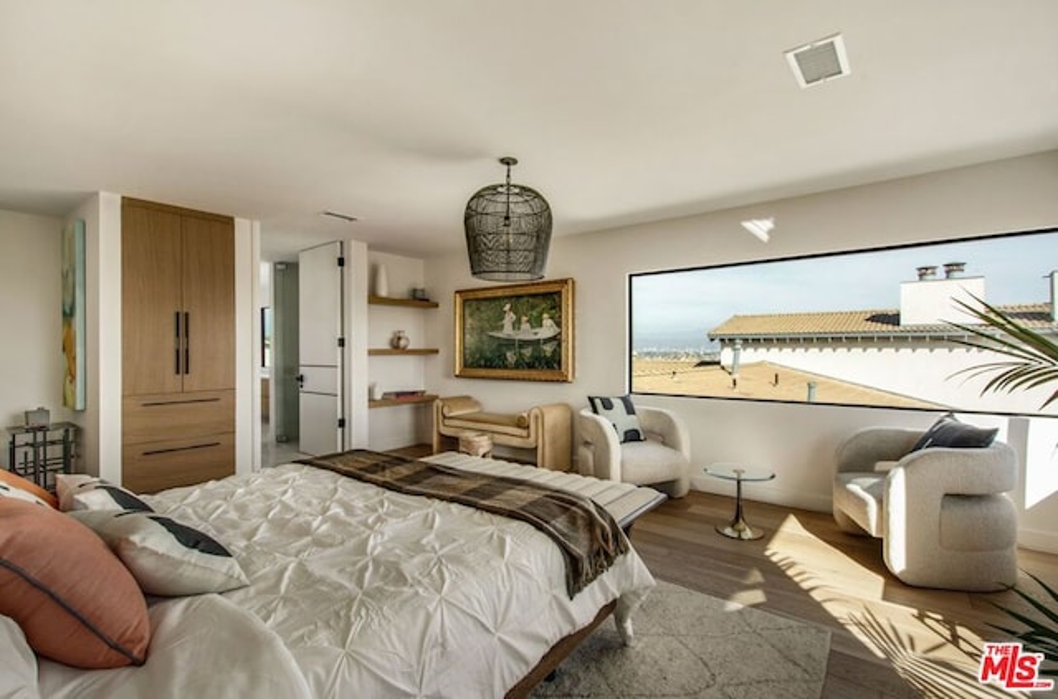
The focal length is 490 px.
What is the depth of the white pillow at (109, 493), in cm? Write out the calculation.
Edge pixels: (59, 505), (150, 505)
True span ≈ 31.3 cm
Apparent span = 150 - 59 = 91 px
Distance = focal length × true span / apparent span = 490 × 31.3 / 91 = 168.5 cm
